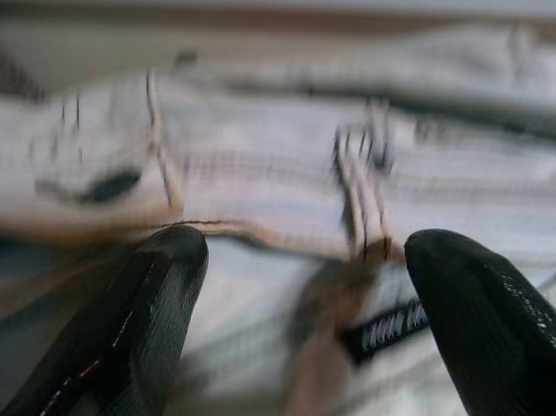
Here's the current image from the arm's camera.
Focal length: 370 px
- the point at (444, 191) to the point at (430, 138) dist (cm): 2.3
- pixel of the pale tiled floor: not in frame
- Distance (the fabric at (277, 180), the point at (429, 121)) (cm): 7.4
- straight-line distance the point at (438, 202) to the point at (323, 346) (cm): 6.6
